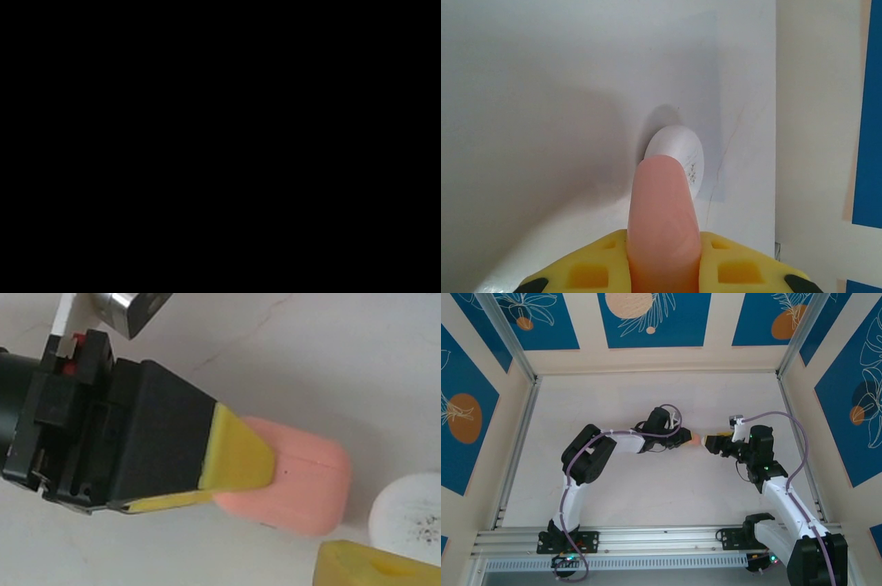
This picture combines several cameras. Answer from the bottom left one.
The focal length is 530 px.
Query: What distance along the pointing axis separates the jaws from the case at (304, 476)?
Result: Roughly 4.3 inches
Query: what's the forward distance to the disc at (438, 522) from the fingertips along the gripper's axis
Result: Roughly 3.7 inches
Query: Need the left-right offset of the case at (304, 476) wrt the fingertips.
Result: Right by 2.6 inches
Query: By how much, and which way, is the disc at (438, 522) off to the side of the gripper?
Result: Right by 4.6 inches
